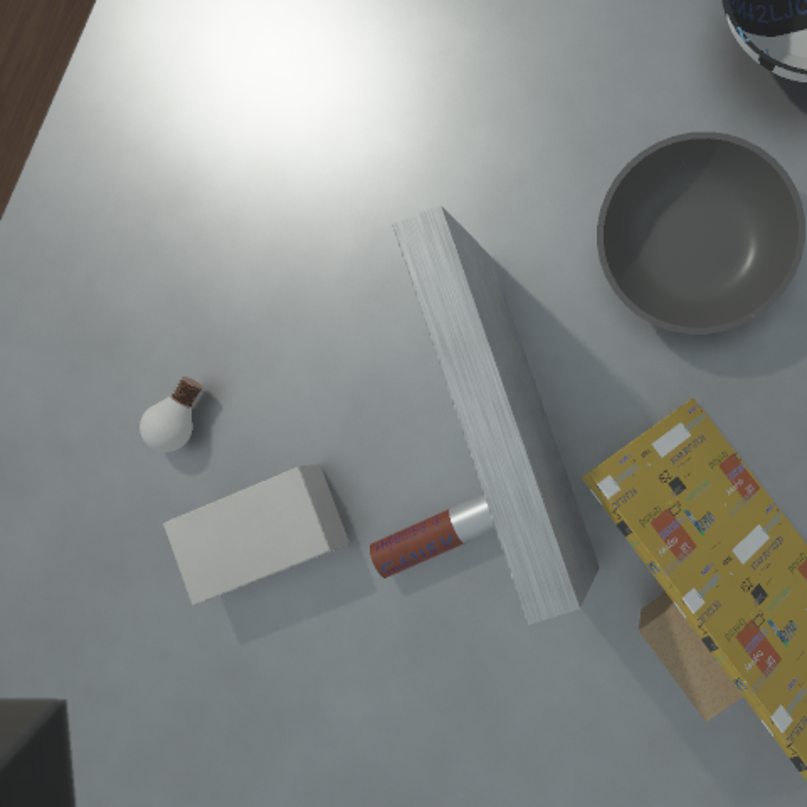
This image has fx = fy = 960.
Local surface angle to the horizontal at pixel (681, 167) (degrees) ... 51°
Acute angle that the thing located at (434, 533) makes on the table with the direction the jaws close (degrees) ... 24°
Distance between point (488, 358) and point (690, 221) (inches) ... 6 inches
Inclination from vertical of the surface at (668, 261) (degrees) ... 90°
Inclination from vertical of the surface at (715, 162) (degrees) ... 36°
